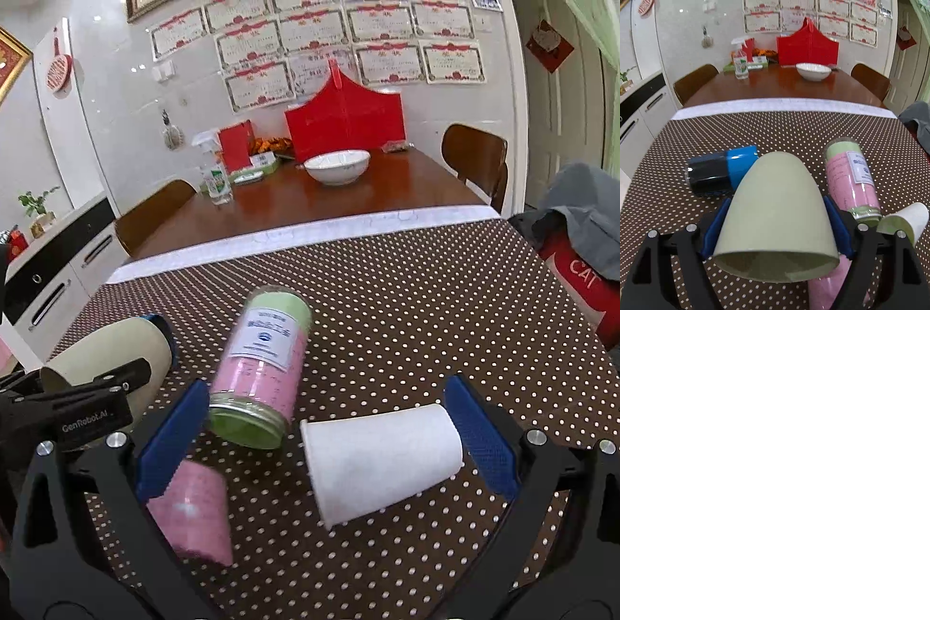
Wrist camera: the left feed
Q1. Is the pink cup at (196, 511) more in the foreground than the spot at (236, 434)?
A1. Yep

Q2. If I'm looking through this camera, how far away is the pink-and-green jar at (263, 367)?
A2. 20.8 cm

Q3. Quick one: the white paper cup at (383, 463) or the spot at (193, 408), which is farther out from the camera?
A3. The white paper cup at (383, 463)

